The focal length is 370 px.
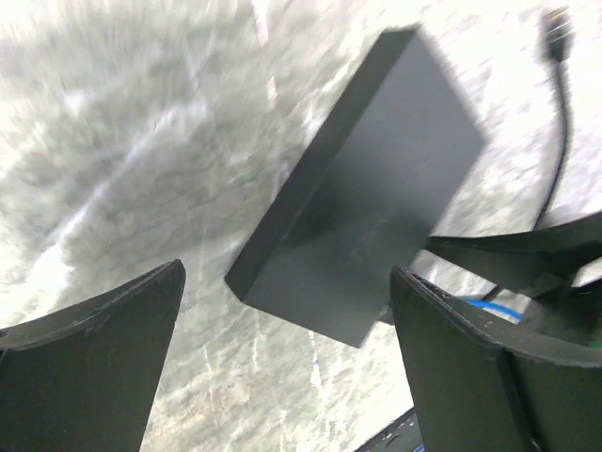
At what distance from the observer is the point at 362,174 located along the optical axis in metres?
0.187

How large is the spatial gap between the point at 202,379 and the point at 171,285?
0.321 ft

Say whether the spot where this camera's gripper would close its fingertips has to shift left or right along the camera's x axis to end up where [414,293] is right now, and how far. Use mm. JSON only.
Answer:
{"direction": "right", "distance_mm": 42}

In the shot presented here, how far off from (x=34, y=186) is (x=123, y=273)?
1.98 inches

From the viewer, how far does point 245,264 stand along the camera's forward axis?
0.613 feet

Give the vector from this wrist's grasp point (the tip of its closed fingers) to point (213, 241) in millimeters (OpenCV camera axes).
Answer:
(-37, -11, 35)

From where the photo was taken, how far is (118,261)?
0.534 feet

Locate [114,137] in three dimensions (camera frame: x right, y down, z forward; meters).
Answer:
(-0.074, -0.036, 0.145)

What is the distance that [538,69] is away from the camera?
281 mm

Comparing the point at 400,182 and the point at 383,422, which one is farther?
the point at 383,422

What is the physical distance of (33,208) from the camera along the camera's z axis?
0.139 metres

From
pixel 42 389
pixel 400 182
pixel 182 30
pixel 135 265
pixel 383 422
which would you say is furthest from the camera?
pixel 383 422

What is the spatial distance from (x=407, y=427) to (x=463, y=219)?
0.714 ft

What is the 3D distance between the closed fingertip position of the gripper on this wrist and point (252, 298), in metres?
0.036

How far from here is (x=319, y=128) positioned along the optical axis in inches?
7.66

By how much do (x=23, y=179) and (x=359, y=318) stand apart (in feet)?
0.596

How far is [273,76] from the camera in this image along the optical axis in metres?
0.172

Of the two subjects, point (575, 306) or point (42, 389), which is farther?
point (575, 306)

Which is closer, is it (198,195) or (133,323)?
(133,323)

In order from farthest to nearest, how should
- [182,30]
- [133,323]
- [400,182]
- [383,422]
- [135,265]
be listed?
[383,422] → [400,182] → [135,265] → [182,30] → [133,323]

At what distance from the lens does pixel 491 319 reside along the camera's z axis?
0.089 metres

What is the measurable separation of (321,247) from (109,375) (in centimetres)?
11.6

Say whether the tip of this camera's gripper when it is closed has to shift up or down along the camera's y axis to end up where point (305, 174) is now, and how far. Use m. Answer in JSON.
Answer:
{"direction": "up", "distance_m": 0.045}

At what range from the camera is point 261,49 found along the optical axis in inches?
6.49

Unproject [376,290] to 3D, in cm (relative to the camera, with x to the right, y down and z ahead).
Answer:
(4.7, 3.8, 22.5)

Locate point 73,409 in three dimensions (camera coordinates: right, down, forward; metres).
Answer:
(-0.049, 0.039, 0.079)

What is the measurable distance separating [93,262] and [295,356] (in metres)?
0.141
